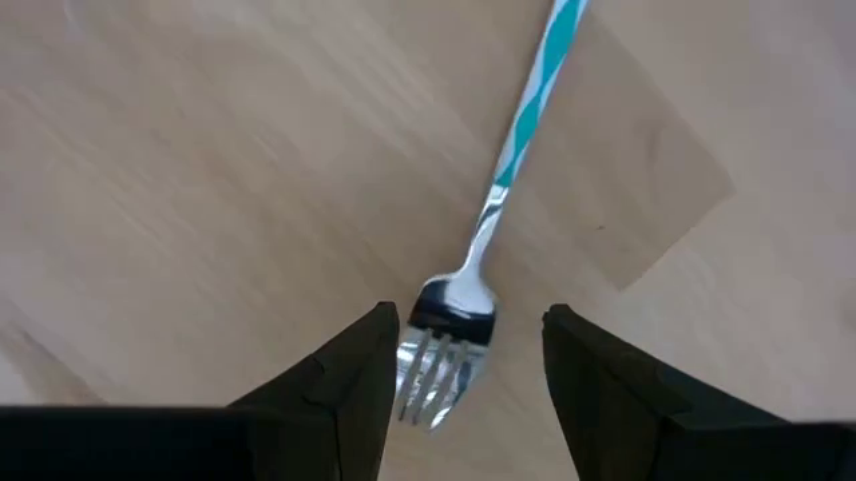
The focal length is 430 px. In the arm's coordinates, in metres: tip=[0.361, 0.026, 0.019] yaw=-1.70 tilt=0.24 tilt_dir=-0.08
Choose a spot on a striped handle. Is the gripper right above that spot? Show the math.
Striped handle: pixel (557, 26)
Spot straight below the gripper: (467, 303)
Gap right in the picture ~ 0.024 m
Gap up in the picture ~ 0.078 m
Picture right, in the arm's axes = (cos(yaw), sin(yaw)) = (cos(-1.70), sin(-1.70)) = (-0.129, -0.992)
Picture up, in the arm's axes = (-sin(yaw), cos(yaw)) = (0.992, -0.129)
Move = gap right * picture right + gap up * picture up = 0.024 * (-0.129, -0.992) + 0.078 * (0.992, -0.129) = (0.074, -0.034) m
Goal = tip + move = (0.361, 0.026) + (0.074, -0.034) = (0.435, -0.008) m
Distance to move = sqrt(0.074**2 + (-0.034)**2) = 0.081 m
Lined up (within 0.02 m)? 0.081 >= 0.02, so no
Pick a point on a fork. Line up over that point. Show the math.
Fork: pixel (444, 345)
Spot straight below the gripper: (467, 303)
Gap right in the picture ~ -0.007 m
Gap up in the picture ~ -0.012 m
Picture right, in the arm's axes = (cos(yaw), sin(yaw)) = (cos(-1.70), sin(-1.70)) = (-0.129, -0.992)
Picture up, in the arm's axes = (-sin(yaw), cos(yaw)) = (0.992, -0.129)
Move = gap right * picture right + gap up * picture up = -0.007 * (-0.129, -0.992) + (-0.012) * (0.992, -0.129) = (-0.011, 0.008) m
Goal = tip + move = (0.361, 0.026) + (-0.011, 0.008) = (0.350, 0.034) m
Distance to move = sqrt((-0.011)**2 + 0.008**2) = 0.014 m
Lined up to begin with (within 0.02 m)? 0.014 < 0.02, so yes
